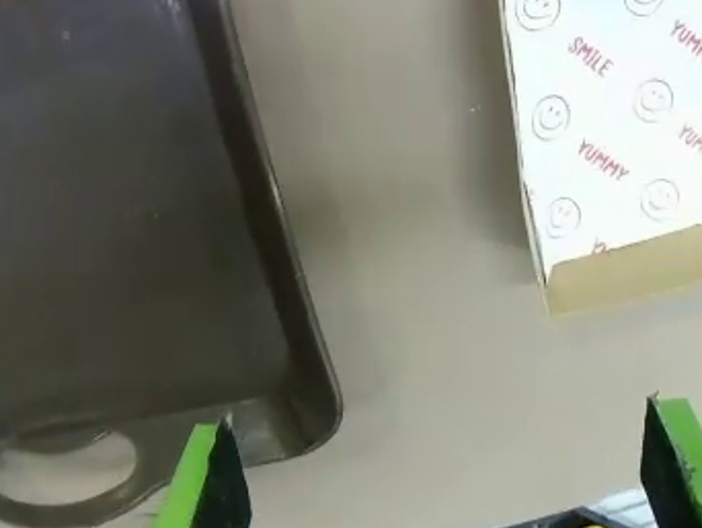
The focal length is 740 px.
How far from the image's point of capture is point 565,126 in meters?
0.282

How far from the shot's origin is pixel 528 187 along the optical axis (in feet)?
0.919

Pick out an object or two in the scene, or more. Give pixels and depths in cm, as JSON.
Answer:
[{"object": "brown tray", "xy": [23, 218], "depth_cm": 28.5}]

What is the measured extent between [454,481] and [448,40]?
0.213 meters

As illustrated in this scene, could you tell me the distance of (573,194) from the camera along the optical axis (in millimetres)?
296

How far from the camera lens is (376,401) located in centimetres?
33.4

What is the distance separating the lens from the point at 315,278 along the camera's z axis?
12.09 inches

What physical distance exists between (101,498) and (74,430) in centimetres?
3.5

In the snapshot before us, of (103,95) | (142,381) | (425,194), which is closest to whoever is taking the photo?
(103,95)

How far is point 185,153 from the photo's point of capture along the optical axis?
0.907 feet

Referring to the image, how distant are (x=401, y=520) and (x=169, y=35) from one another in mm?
257

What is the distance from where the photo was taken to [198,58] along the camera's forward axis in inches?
10.25

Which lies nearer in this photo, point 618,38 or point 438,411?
point 618,38

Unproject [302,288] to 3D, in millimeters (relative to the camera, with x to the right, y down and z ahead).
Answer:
(-18, 9, 274)

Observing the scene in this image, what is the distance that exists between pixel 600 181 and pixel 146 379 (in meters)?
0.213

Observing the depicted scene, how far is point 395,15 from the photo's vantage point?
0.262 meters

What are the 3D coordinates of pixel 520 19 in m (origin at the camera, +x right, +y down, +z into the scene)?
(0.061, -0.089, 0.256)
